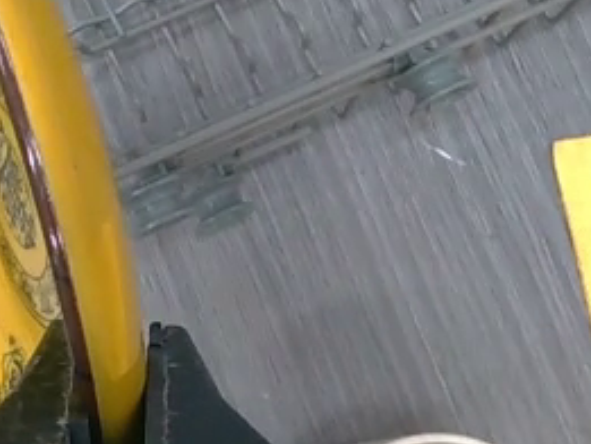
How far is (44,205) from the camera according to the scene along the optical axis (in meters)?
0.10

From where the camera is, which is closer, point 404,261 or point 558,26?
point 404,261

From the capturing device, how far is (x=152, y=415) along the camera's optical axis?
101 millimetres

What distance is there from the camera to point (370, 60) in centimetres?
45.2

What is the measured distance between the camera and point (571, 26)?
472 mm

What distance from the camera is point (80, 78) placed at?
0.358ft

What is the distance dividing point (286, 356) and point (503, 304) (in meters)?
0.11

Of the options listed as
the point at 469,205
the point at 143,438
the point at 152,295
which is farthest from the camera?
the point at 469,205

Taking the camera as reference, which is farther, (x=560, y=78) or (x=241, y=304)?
(x=560, y=78)

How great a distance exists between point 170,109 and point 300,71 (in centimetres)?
6.7

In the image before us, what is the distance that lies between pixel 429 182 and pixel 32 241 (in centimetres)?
29.7

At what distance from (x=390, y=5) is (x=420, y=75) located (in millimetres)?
115

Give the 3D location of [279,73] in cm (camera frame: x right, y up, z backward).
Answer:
(-0.9, 7.4, -44.7)

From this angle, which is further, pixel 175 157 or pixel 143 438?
pixel 175 157

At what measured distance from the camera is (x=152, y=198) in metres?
0.43

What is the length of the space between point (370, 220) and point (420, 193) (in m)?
0.03

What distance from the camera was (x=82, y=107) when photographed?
108 millimetres

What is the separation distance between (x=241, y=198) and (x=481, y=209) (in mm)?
116

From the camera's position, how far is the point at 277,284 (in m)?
0.43

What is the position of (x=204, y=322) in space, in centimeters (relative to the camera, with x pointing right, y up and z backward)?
(-4.4, -4.8, -42.1)

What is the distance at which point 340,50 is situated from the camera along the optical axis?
45.4cm

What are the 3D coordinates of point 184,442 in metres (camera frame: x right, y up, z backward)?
(-0.012, -0.023, -0.091)

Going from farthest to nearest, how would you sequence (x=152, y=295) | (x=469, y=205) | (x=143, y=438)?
(x=469, y=205) → (x=152, y=295) → (x=143, y=438)
